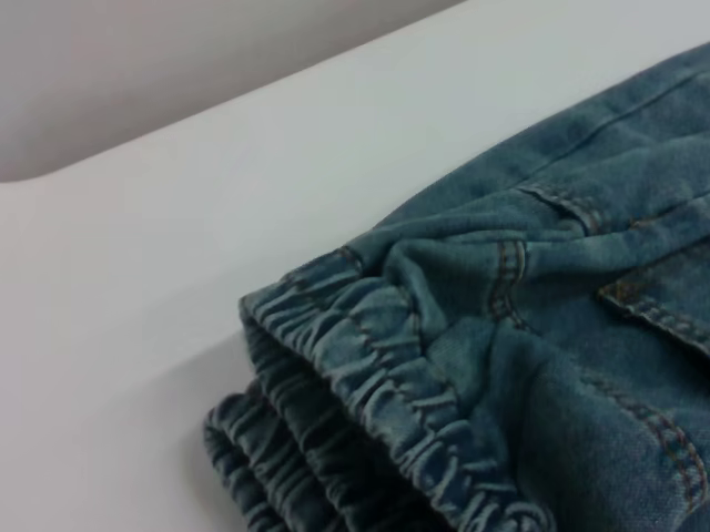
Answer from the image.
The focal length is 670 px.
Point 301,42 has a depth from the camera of 36.7cm.
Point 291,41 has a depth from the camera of 36.4cm.
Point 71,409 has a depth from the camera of 24.7cm.
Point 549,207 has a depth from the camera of 25.6cm.
